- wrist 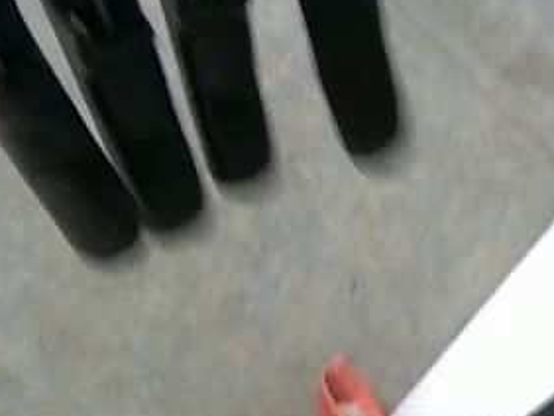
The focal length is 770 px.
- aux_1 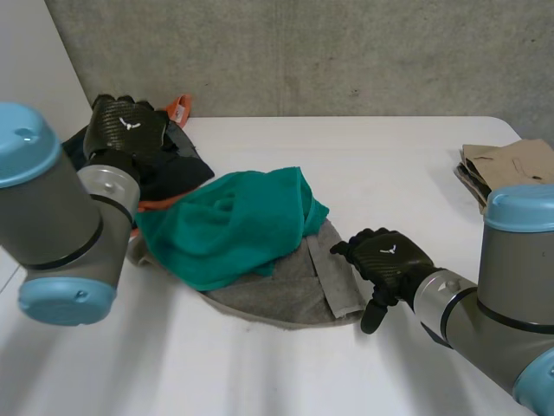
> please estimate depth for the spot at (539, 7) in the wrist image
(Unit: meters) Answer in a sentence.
The spot at (539, 7) in the wrist image appears at a camera distance of 0.677 metres.
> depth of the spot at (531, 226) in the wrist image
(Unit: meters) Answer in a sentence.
The z-distance from the camera to the spot at (531, 226) in the wrist image is 0.707 metres.
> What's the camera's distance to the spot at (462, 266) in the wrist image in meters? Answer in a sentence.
The scene depth at the spot at (462, 266) in the wrist image is 0.696 metres.
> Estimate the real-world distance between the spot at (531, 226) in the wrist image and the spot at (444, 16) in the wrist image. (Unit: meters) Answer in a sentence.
The distance of the spot at (531, 226) in the wrist image from the spot at (444, 16) in the wrist image is about 0.205 metres.
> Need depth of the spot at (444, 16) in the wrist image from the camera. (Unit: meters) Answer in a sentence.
From the lens, the spot at (444, 16) in the wrist image is about 0.662 metres away.
